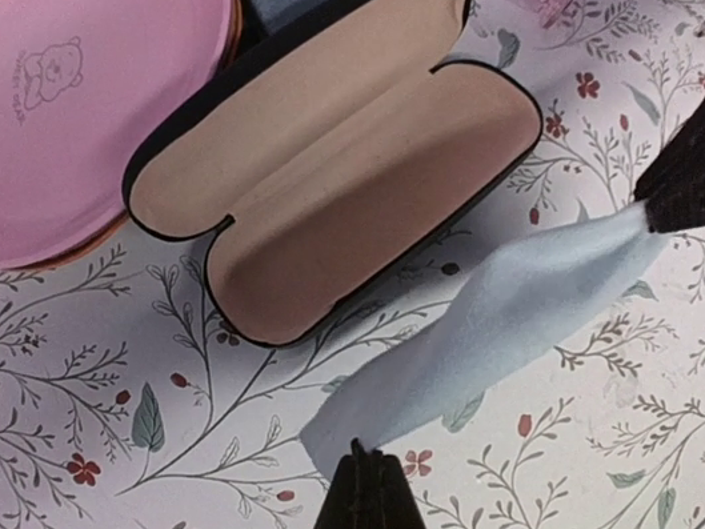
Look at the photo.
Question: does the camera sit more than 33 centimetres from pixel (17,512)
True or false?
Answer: False.

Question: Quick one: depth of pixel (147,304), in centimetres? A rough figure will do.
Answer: Approx. 19 centimetres.

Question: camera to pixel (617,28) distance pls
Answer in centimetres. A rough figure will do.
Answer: Approx. 21 centimetres.

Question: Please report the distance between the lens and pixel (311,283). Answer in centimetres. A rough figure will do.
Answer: Approx. 17 centimetres.

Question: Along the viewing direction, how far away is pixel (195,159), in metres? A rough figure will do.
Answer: Approx. 0.14 metres.

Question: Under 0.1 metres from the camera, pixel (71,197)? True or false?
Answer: False.

